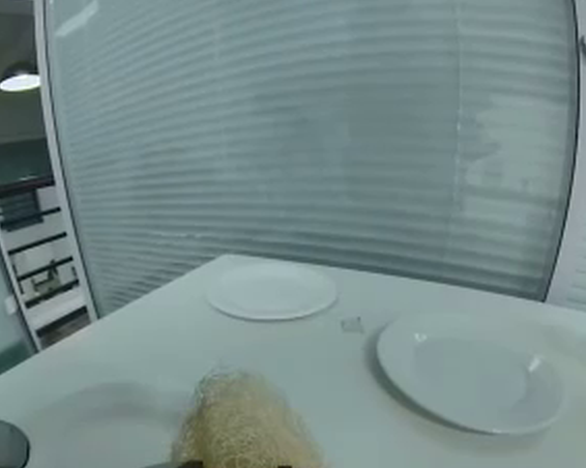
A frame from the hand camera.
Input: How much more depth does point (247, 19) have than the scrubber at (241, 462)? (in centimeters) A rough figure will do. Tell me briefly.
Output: Something like 39 cm.
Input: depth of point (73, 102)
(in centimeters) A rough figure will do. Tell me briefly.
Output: It's about 67 cm away.
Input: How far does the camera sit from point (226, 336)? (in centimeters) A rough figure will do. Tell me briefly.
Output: Its depth is about 27 cm.
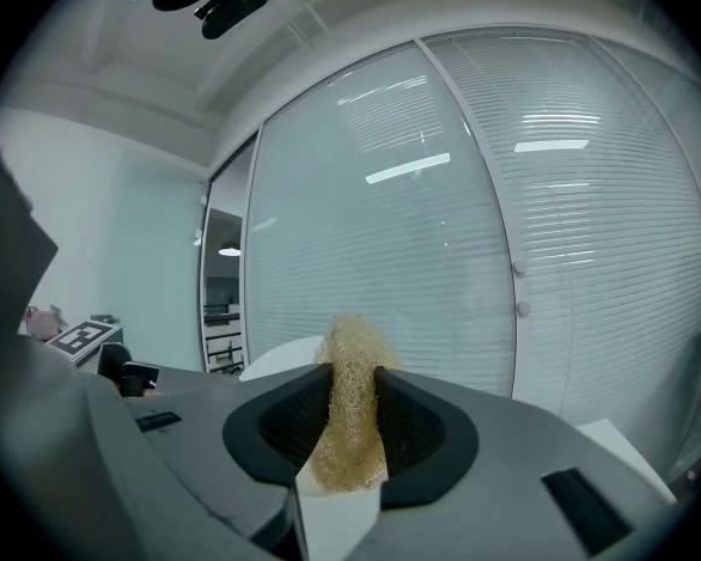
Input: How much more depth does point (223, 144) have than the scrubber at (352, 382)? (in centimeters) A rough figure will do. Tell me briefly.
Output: Something like 125 cm.
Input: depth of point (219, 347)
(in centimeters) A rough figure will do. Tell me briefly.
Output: It's about 173 cm away.
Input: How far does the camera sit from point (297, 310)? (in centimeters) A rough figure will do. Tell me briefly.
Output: Its depth is about 66 cm.
